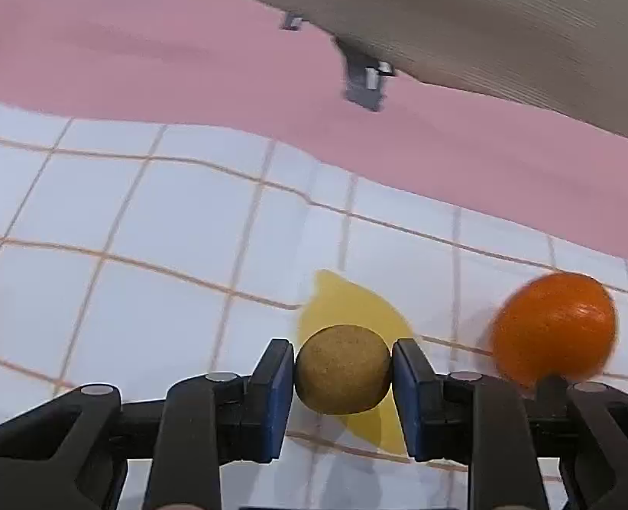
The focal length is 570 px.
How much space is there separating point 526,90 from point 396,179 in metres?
0.146

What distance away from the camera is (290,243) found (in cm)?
21.5

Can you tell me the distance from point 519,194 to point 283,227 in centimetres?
12.3

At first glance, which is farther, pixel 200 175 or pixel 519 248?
pixel 519 248

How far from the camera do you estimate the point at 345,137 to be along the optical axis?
0.818 feet

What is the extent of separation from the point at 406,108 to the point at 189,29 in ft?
0.401

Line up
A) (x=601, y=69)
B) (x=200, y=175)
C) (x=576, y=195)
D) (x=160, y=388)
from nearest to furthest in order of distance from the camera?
(x=160, y=388), (x=200, y=175), (x=576, y=195), (x=601, y=69)

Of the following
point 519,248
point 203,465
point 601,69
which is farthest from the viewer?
point 601,69

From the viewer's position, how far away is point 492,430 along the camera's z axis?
85 millimetres

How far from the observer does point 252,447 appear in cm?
10.4

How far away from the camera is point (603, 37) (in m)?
0.303

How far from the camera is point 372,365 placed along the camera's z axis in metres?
0.144

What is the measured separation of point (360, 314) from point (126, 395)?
0.087 m

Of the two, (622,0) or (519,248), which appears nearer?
(519,248)

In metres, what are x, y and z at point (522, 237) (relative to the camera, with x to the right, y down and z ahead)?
(0.095, -0.007, 0.247)

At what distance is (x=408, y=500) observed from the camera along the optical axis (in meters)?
0.168

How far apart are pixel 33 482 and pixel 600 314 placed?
176 mm

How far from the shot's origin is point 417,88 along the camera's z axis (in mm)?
281

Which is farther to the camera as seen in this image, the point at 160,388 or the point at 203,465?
the point at 160,388

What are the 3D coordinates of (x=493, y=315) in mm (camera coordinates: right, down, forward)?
(71, 25, 219)

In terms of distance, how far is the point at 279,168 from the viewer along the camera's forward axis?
0.755 ft

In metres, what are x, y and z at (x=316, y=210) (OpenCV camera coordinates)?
(0.001, -0.018, 0.227)

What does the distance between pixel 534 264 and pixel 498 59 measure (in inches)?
5.96
